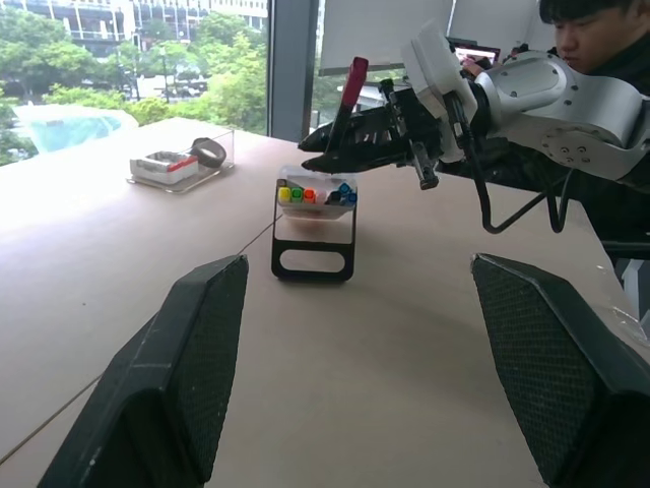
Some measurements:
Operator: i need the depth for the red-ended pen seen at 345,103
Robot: Roughly 11.5 inches
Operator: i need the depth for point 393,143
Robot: Roughly 12.5 inches
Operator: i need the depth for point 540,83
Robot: Roughly 11.2 inches
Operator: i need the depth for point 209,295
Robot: Roughly 2.9 inches
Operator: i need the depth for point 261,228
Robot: Roughly 17.5 inches
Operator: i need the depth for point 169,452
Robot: Roughly 2.5 inches
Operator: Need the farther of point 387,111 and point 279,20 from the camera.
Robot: Point 279,20
